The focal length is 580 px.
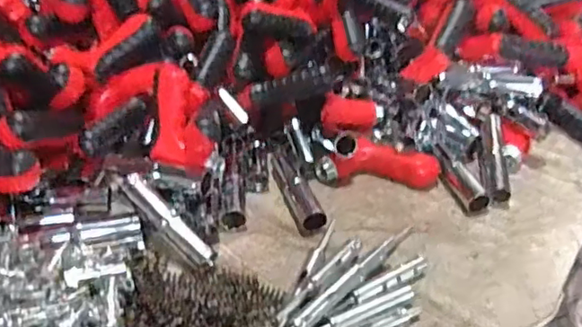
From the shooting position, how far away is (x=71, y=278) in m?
0.525

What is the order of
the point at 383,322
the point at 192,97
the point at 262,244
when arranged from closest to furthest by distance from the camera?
the point at 383,322 < the point at 262,244 < the point at 192,97

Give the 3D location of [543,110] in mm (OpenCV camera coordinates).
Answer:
(350, -74, 808)

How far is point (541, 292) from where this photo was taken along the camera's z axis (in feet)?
1.870

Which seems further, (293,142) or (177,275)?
(293,142)

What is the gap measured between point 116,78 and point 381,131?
1.114 ft

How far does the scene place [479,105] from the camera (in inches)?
30.18

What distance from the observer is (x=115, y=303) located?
492 millimetres

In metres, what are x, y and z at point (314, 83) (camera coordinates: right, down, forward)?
(0.029, -0.097, 0.710)

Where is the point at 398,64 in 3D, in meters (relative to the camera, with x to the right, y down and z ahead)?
(0.152, -0.140, 0.826)

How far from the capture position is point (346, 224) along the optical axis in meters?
0.652

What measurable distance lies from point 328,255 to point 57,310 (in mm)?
264

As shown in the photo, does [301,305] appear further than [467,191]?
No

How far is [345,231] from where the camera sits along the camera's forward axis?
2.107ft

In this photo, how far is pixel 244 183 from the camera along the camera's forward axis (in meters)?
0.679

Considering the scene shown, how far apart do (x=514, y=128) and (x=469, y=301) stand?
0.297 m

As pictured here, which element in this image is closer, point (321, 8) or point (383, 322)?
point (383, 322)

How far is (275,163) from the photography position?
2.339 ft

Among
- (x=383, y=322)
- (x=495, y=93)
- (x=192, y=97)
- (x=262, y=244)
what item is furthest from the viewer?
(x=495, y=93)

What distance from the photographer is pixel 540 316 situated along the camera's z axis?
54.7 cm

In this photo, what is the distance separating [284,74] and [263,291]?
0.291 m

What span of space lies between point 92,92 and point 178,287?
28.3cm

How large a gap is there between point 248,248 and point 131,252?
11.8 cm
